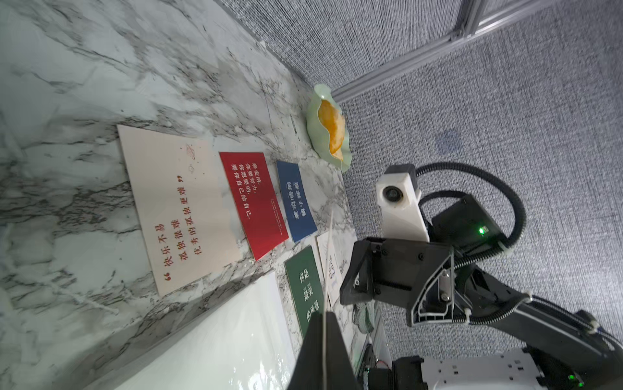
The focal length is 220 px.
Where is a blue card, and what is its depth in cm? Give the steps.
Pixel: (301, 222)
Endpoints: (283, 161), (305, 236)
Span in the image = sqrt((305 - 283)^2 + (236 - 161)^2) = 78 px
Actual span: about 14.1 cm
Distance = focal length * actual span / span in the image = 220 * 14.1 / 78 = 39.8 cm
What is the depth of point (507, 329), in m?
0.298
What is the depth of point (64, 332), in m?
0.132
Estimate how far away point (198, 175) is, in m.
0.240
